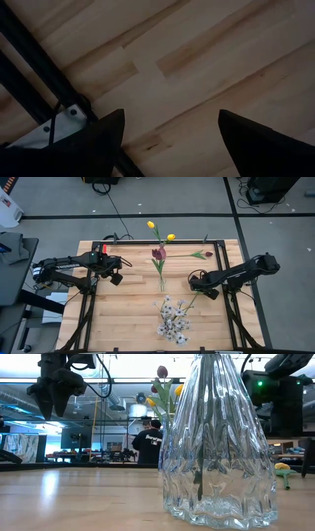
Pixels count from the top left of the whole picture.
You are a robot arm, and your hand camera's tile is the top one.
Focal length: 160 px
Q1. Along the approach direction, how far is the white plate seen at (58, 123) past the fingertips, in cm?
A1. Along the gripper's pointing direction, the white plate seen at (58, 123) lies ahead of the fingertips by 11.6 centimeters.

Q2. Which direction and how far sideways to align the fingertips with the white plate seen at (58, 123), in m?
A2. The left/right gap between the gripper fingers and the white plate seen at (58, 123) measures 0.166 meters left.

